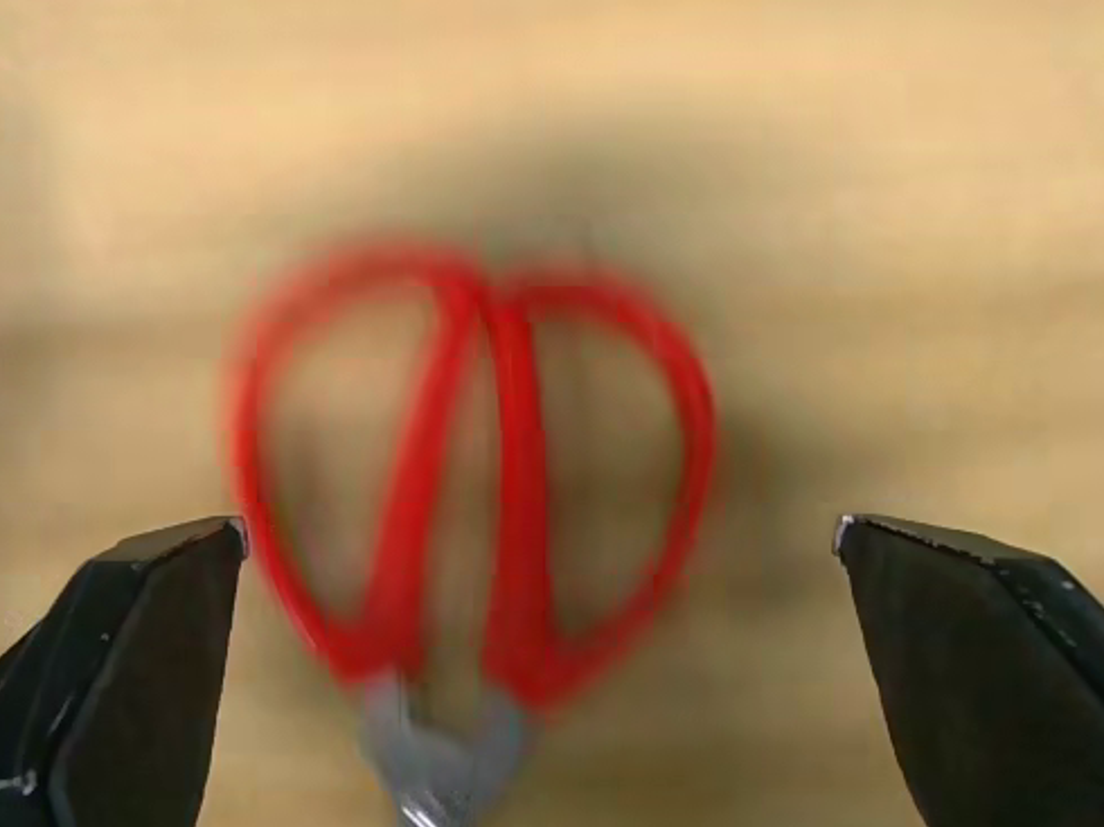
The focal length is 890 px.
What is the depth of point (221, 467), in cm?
15.8
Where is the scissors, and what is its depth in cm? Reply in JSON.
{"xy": [440, 780], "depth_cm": 13.1}
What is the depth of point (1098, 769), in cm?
6.5
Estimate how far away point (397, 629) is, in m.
0.141
